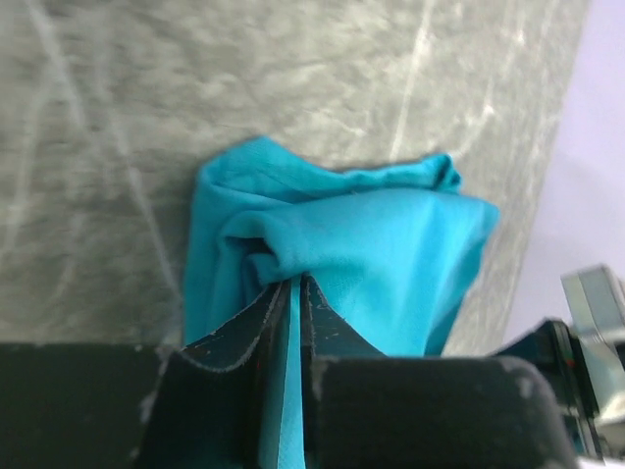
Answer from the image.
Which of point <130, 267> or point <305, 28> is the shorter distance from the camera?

It's point <130, 267>.

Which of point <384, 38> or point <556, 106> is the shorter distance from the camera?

It's point <384, 38>.

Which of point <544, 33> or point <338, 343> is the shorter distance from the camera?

It's point <338, 343>.

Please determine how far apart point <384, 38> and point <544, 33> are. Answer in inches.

About 10.0 in.

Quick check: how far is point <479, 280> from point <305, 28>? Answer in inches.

Roughly 13.7 in.

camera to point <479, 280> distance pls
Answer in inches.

Around 16.3 in.

